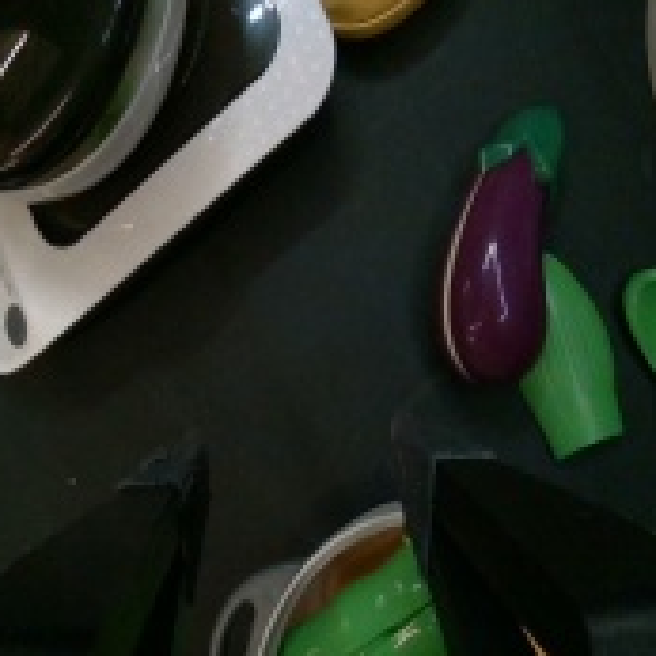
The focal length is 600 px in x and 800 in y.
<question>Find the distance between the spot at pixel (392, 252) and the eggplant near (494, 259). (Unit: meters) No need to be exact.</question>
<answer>It comes to 0.05 meters.</answer>
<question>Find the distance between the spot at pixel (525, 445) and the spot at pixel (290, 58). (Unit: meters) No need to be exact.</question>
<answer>It comes to 0.14 meters.</answer>
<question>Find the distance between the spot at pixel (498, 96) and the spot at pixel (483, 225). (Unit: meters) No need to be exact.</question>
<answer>It comes to 0.05 meters.</answer>
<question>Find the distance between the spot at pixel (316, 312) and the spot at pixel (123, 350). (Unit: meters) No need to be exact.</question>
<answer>It comes to 0.09 meters.</answer>
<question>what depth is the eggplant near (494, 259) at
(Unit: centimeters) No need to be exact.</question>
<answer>It's 21 centimeters away.</answer>
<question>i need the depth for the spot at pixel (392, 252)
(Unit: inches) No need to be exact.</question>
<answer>Depth: 10 inches.</answer>
